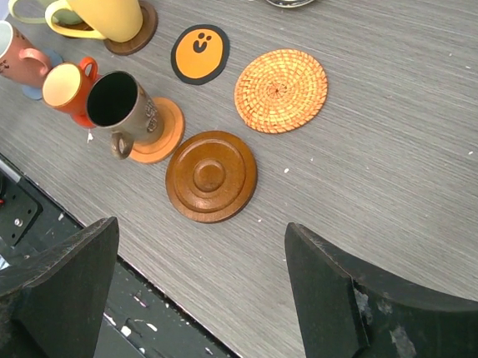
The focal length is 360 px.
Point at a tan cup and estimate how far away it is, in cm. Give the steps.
Location: (5, 52)
Edges: (1, 75), (24, 36)
Span in pixels = √((24 - 1)² + (75 - 36)²) = 45 px
True span ≈ 6.3 cm
Depth = focal length × true span / span in pixels = 360 × 6.3 / 45 = 50.4 cm
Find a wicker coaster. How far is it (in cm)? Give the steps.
Location: (280, 86)
Edges: (238, 112), (322, 70)
Span in pixels = √((322 - 238)² + (112 - 70)²) = 94 px
True span ≈ 10.5 cm
Depth = focal length × true span / span in pixels = 360 × 10.5 / 94 = 40.2 cm
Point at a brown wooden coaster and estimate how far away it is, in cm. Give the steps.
Location: (212, 169)
Edges: (178, 210), (244, 143)
Span in pixels = √((244 - 178)² + (210 - 143)²) = 94 px
True span ≈ 10.8 cm
Depth = focal length × true span / span in pixels = 360 × 10.8 / 94 = 41.4 cm
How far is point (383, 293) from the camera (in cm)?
7.5
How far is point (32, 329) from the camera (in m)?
0.08
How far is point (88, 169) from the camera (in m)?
0.49
